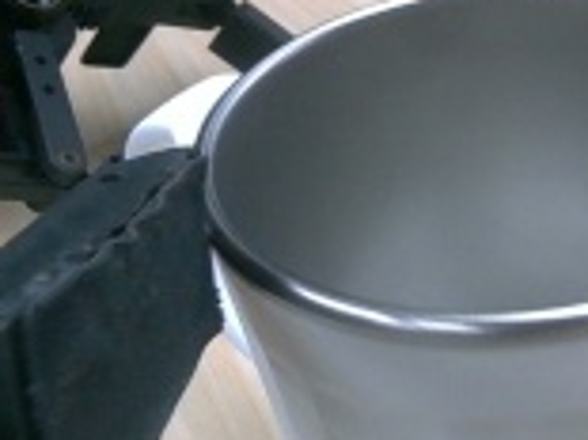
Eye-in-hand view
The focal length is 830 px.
Which of the point at column 248, row 400 or the point at column 563, row 358 is the shorter distance from the camera? The point at column 563, row 358 is closer.
Looking at this photo, what's the depth of the point at column 165, row 73? [centimeters] 36.4 centimeters from the camera.
How much distance separates the camera from the point at column 328, row 157? [centimeters] 14.6 centimeters, roughly.
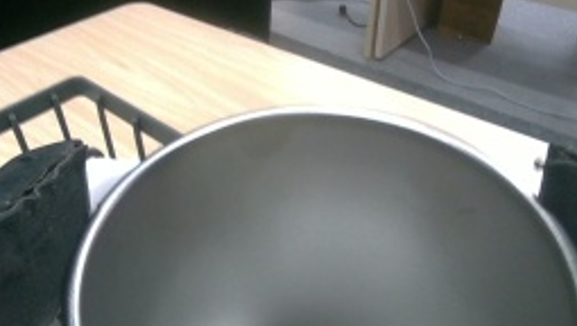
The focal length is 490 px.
Which of the point at column 227, row 7 or the point at column 388, row 266 is the shorter distance from the camera? The point at column 388, row 266 is closer.
Looking at this photo, what's the depth of the steel cup at column 329, row 250? [centimeters] 11.1 centimeters from the camera.
How much distance separates the camera from the point at column 175, row 62? [centimeters] 44.5 centimeters, roughly.
